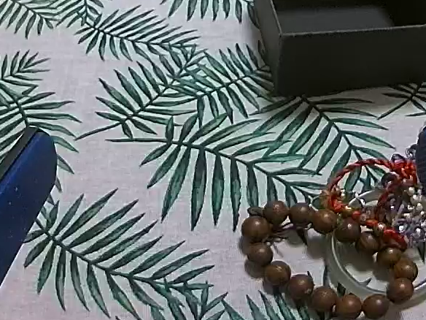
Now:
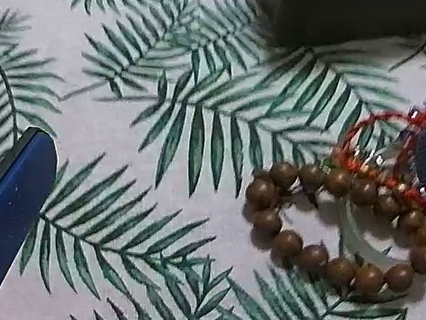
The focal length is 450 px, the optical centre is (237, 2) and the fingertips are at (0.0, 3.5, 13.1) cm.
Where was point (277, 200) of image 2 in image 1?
[269, 235]
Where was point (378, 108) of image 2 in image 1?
[365, 153]
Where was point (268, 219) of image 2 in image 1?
[261, 251]
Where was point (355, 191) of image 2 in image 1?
[339, 229]
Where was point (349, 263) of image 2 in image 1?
[332, 292]
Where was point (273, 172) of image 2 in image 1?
[266, 210]
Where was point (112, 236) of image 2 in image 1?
[121, 262]
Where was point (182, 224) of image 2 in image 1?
[184, 254]
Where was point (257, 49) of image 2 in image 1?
[257, 97]
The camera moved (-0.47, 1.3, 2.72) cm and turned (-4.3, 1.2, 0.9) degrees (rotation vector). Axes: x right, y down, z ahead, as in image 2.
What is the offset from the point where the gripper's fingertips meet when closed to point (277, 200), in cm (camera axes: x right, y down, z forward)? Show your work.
Same point in image 1: (269, 235)
Lens distortion: too large to triangulate
Depth by eye ≈ 20.4 cm
Right of the camera ≈ 2.0 cm
Down from the camera ≈ 9.6 cm
Offset = (right, down, depth) - fingertips = (2.0, 9.6, 20.4) - (0.0, 3.5, 13.1) = (2.0, 6.1, 7.3) cm
Would the fingertips close on that exact spot? no
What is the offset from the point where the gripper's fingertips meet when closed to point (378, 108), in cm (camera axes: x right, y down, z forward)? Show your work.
Same point in image 1: (365, 153)
Lens distortion: too large to triangulate
Depth by eye ≈ 25.5 cm
Right of the camera ≈ 8.4 cm
Down from the camera ≈ 6.3 cm
Offset = (right, down, depth) - fingertips = (8.4, 6.3, 25.5) - (0.0, 3.5, 13.1) = (8.4, 2.8, 12.4) cm
Would the fingertips close on that exact spot? no
